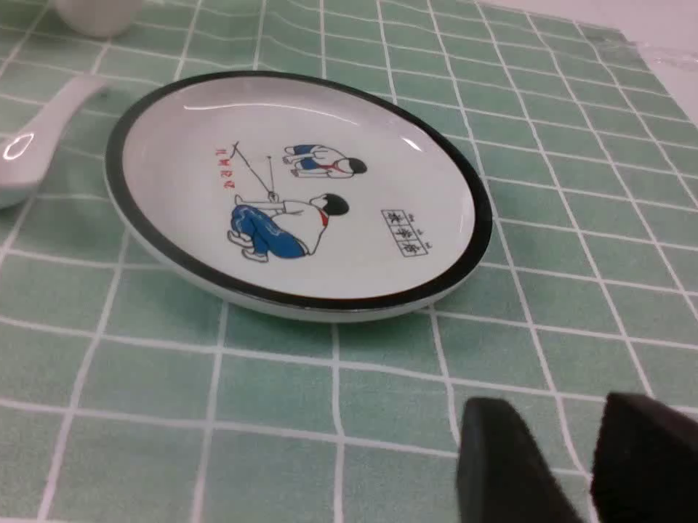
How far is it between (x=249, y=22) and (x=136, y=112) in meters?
0.190

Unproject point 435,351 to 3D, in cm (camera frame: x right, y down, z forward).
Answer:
(3.9, 4.0, 29.7)

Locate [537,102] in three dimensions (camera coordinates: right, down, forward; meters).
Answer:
(0.140, -0.119, 0.504)

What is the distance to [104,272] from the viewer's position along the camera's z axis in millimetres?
284

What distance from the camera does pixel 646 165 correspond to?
46.9 cm

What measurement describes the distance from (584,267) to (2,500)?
29.9 centimetres

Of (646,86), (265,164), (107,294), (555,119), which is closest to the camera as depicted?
(107,294)

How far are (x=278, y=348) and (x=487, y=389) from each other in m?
0.092

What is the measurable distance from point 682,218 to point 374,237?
0.219 m

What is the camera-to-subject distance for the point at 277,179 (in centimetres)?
35.3

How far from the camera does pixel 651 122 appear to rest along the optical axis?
523 millimetres

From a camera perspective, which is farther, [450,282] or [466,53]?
[466,53]

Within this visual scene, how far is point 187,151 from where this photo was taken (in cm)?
34.9

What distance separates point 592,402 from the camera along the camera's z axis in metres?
0.298

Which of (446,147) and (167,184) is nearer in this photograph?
(167,184)

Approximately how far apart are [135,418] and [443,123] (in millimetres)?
297

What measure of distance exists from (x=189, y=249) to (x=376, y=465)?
12.7 cm

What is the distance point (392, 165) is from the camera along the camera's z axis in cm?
38.6

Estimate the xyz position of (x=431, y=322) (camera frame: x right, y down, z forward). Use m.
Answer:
(0.039, 0.029, 0.310)

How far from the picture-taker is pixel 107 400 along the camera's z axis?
0.238 m

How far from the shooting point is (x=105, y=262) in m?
0.288

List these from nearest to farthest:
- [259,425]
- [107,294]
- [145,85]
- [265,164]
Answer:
[259,425] < [107,294] < [265,164] < [145,85]

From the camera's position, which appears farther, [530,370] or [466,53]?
[466,53]
